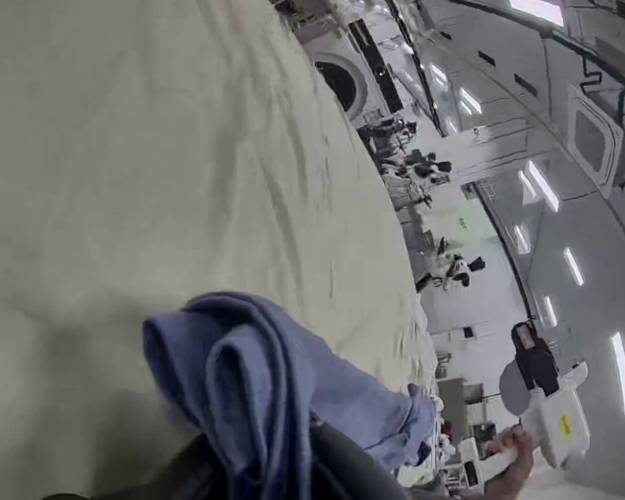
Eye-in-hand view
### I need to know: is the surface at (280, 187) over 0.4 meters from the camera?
No

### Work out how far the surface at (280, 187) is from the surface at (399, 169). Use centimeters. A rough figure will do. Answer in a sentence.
The actual distance between the surface at (280, 187) and the surface at (399, 169) is close to 488 centimeters.

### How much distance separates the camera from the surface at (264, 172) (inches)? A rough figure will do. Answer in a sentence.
The z-distance from the camera to the surface at (264, 172) is 9 inches.

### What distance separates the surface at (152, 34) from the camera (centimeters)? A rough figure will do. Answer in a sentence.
The distance from the camera to the surface at (152, 34) is 13 centimeters.

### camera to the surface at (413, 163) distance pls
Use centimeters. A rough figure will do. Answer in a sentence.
Along the camera's viewing axis, the surface at (413, 163) is 494 centimeters out.

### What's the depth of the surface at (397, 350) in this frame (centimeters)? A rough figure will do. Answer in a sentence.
Measured from the camera, the surface at (397, 350) is 54 centimeters away.

